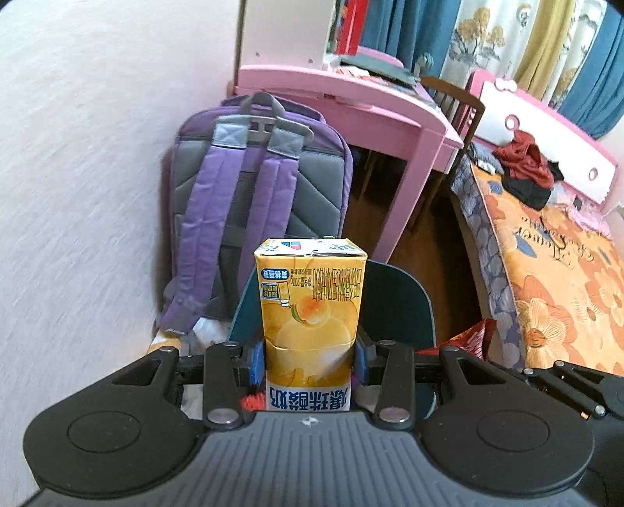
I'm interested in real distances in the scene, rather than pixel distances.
<question>Determine the distance from point (x=480, y=202) to point (x=449, y=296).</question>
<answer>0.45 m</answer>
<question>For point (x=100, y=202) and point (x=474, y=109), which is farther from the camera?</question>
<answer>Point (x=474, y=109)</answer>
<question>I want to know how far point (x=365, y=55) is from the camera.</question>
<answer>1.23 m</answer>
<question>point (x=480, y=202) further from lens than point (x=449, y=233)
True or false?</question>
<answer>False</answer>
<question>So how far away from us is point (x=449, y=296) in this picture?</question>
<answer>1.22 m</answer>
<question>Need depth of point (x=211, y=403) from the camera.</question>
<answer>0.06 m</answer>
